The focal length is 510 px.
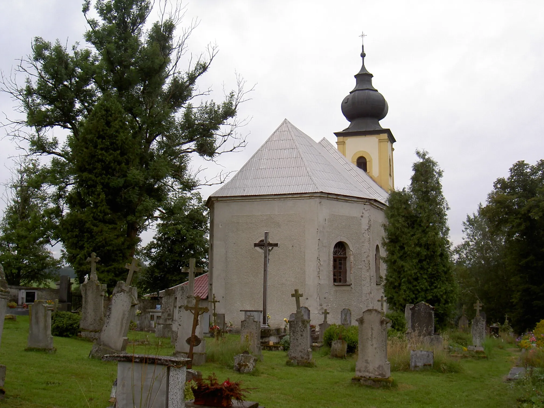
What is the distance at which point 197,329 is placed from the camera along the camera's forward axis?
1042 cm

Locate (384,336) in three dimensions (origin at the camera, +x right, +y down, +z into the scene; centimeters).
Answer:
(206, 242, 938)

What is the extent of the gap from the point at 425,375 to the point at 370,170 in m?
20.8

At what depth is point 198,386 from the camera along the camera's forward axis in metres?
5.72

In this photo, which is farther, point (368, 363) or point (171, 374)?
point (368, 363)

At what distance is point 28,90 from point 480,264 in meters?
33.1

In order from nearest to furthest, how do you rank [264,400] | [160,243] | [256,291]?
[264,400] < [256,291] < [160,243]

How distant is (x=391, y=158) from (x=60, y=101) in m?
19.7

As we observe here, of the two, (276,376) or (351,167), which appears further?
(351,167)

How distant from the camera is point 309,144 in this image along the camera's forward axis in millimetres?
22110

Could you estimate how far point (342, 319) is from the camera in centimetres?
1608

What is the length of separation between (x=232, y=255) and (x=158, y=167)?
4798 millimetres

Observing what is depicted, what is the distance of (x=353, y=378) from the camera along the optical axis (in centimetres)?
920

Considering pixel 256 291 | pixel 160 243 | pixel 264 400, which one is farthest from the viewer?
pixel 160 243

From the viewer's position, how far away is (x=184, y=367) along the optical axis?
477 cm

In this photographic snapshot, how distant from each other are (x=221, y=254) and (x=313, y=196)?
4.05m

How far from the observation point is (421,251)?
1858 centimetres

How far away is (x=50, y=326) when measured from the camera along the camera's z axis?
9967 millimetres

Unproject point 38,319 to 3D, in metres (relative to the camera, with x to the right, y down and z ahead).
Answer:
(-4.52, 2.23, 9.94)

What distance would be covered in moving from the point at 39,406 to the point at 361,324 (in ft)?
18.3

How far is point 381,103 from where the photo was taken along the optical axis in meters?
30.6

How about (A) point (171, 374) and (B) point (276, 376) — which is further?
(B) point (276, 376)

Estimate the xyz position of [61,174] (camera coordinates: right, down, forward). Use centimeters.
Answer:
(-829, -116, 2025)
